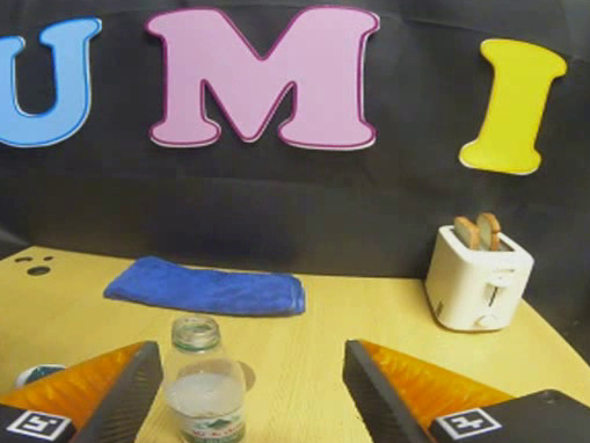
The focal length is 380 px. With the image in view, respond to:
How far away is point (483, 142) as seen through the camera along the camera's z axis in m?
0.639

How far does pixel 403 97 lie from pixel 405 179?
0.543ft

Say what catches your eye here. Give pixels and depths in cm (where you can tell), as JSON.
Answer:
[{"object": "bottle", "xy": [204, 391], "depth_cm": 26.6}, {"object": "lid", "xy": [42, 373]}]

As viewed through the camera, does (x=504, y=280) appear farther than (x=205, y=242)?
No

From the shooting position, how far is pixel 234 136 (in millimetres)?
661

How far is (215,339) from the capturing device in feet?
0.891

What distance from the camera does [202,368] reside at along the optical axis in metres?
0.267

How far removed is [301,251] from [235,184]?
19.5cm

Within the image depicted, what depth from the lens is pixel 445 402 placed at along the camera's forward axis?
95 millimetres

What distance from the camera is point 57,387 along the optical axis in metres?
0.091

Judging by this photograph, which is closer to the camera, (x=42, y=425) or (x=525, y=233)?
(x=42, y=425)

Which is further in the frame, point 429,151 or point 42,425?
point 429,151

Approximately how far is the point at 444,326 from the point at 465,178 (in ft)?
1.007

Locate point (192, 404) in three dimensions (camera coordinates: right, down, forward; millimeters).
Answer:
(-77, 165, 264)

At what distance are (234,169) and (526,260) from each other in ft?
1.776

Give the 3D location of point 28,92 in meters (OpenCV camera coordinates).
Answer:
(-0.540, -0.321, 0.611)

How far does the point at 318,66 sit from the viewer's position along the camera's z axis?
60.3cm

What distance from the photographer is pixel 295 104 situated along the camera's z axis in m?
0.632
